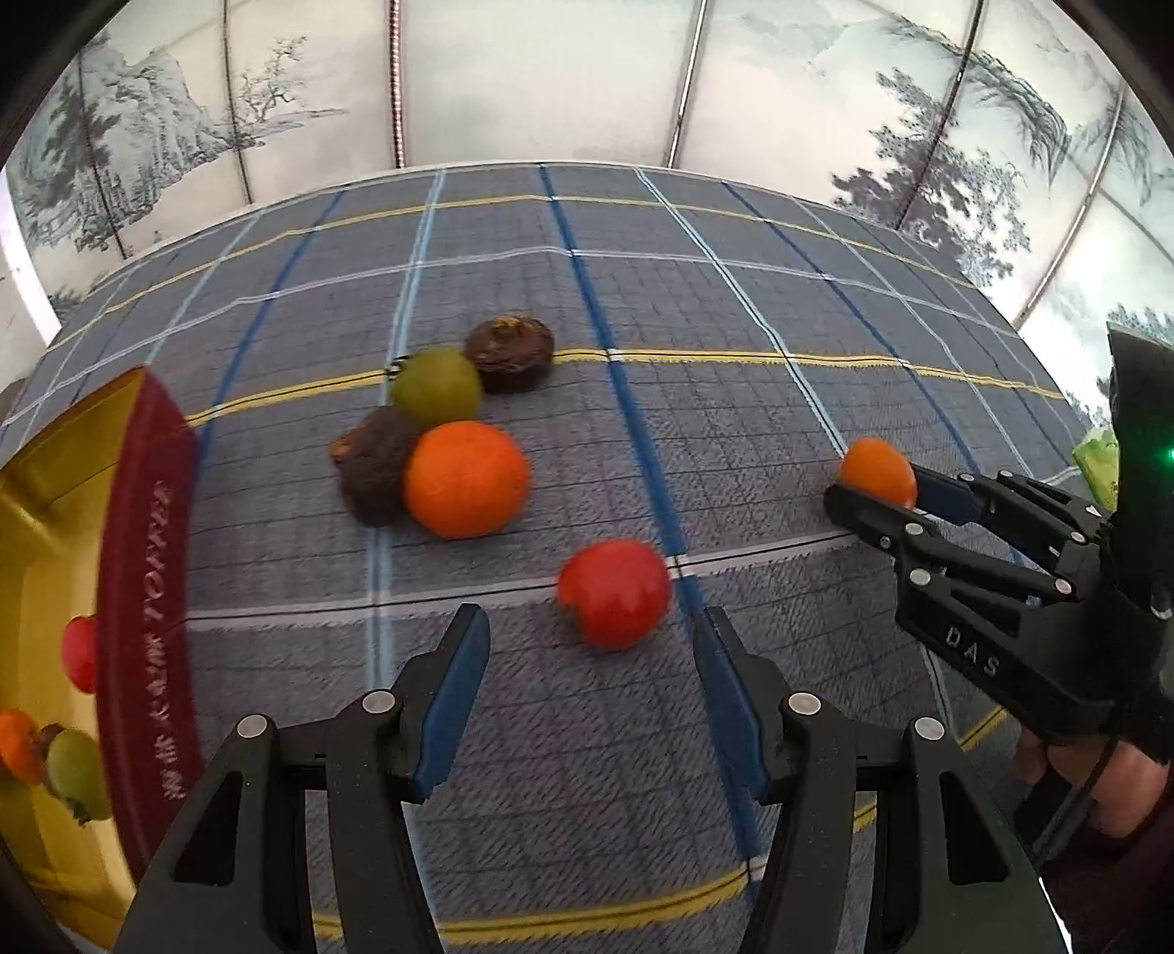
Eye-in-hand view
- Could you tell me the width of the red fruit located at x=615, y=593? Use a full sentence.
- The true width of the red fruit located at x=615, y=593 is 3.1 centimeters.
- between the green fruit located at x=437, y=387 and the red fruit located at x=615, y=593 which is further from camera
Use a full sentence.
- For the green fruit located at x=437, y=387 versus the red fruit located at x=615, y=593, the deeper object is the green fruit.
